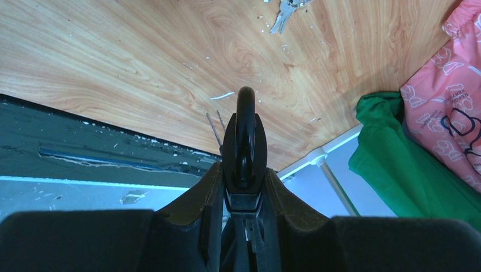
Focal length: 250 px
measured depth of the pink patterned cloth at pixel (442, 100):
56.0 centimeters.
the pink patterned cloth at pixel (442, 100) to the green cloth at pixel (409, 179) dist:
26.0 centimeters.
